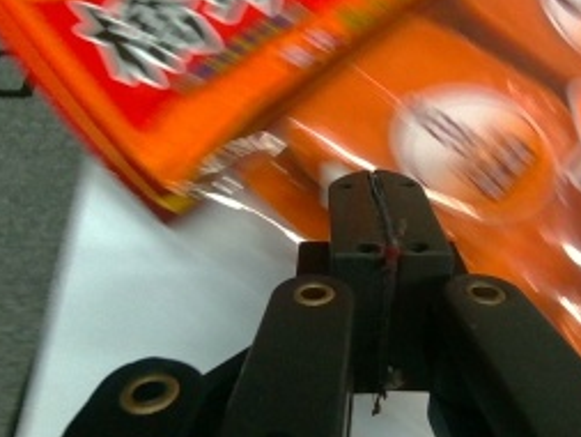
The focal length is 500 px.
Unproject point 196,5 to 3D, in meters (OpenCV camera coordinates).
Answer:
(-0.027, -0.061, 0.142)

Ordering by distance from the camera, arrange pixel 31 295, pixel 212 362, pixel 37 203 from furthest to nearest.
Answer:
pixel 37 203, pixel 31 295, pixel 212 362

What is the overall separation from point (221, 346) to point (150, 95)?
2.55 inches

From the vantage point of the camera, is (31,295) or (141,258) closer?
(141,258)

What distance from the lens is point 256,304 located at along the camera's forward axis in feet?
0.37

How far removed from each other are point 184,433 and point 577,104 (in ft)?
0.45

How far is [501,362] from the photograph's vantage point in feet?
0.18

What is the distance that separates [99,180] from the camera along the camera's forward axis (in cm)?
12.9

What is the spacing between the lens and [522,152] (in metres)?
0.13

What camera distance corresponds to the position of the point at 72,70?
0.421ft

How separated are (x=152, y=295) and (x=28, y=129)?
96.5cm

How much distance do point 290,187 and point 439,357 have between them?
0.194 feet

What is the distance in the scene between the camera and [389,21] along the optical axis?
0.14m

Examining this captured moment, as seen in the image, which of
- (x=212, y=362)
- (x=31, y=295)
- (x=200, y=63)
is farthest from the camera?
(x=31, y=295)

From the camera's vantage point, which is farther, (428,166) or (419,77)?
(419,77)

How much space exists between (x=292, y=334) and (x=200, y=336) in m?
0.05

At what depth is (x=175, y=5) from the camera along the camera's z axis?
0.466 feet

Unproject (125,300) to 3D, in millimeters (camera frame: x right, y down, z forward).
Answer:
(-37, 18, 115)

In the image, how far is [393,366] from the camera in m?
0.08

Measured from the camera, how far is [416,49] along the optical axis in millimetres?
142

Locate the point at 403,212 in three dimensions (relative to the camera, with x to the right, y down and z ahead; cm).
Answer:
(1.9, -0.1, 8.5)

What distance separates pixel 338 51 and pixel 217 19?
36 mm
